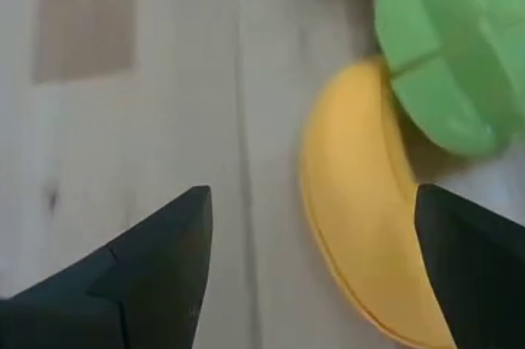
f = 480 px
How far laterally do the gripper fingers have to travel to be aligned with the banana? For the banana: 0.015m right.
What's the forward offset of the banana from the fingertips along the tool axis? The banana is 0.028m ahead.
